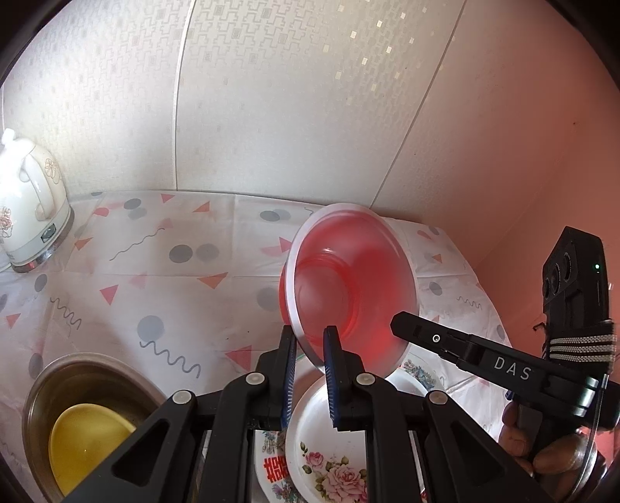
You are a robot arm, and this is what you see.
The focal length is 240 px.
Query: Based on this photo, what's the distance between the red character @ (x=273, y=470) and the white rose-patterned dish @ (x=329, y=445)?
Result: 2.3 inches
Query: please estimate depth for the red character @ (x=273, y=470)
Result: 4.9 inches
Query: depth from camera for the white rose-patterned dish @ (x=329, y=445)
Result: 6.5 inches
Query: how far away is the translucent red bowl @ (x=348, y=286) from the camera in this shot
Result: 7.7 inches
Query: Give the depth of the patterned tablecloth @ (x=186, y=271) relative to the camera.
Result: 9.9 inches
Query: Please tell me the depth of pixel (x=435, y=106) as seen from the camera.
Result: 12.5 inches
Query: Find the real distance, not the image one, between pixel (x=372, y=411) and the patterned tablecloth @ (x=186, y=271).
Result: 10.0 inches
